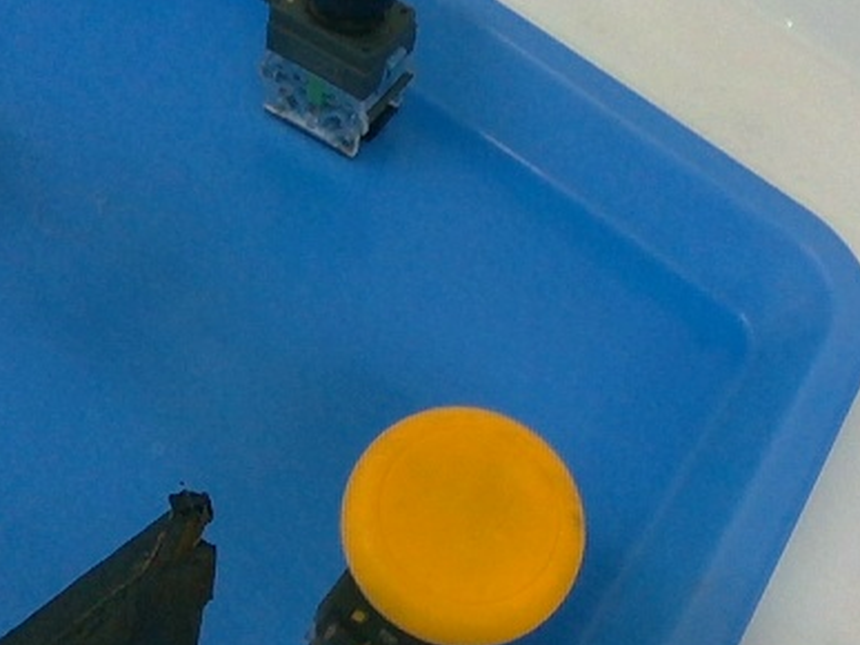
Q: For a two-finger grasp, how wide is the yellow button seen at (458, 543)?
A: 3.8 centimeters
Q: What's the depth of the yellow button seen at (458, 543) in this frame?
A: 13.5 centimeters
